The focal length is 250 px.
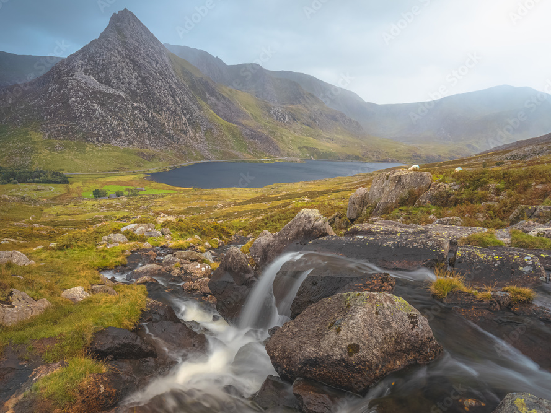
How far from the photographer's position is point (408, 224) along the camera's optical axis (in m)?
19.5

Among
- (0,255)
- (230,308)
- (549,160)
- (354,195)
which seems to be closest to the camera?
(230,308)

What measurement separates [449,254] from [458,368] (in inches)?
256

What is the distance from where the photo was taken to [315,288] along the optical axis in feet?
40.6

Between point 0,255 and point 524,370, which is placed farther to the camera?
point 0,255

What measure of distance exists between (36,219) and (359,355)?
265ft

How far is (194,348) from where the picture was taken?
12806 millimetres

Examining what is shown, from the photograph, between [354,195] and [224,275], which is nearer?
[224,275]

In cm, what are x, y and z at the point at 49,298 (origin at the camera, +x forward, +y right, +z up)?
(1288, -1153, -470)

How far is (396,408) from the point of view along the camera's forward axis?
708 cm

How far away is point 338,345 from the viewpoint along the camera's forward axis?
804 centimetres

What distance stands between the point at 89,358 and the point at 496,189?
29863 millimetres

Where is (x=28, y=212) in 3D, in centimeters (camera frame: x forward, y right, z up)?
(7180, -7023, -186)

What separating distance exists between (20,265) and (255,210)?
53.8 m

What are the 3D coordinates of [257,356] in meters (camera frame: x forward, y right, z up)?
(12.25, -0.87, -7.33)

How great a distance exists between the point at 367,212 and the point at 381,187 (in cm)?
369

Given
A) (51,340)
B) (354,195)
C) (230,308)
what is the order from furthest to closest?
(354,195), (230,308), (51,340)

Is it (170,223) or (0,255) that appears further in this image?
(170,223)

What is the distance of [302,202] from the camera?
61.5 metres

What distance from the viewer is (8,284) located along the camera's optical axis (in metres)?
12.3

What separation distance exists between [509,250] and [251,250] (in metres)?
15.8

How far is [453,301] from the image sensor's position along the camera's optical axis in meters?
10.2

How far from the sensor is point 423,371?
8.08m
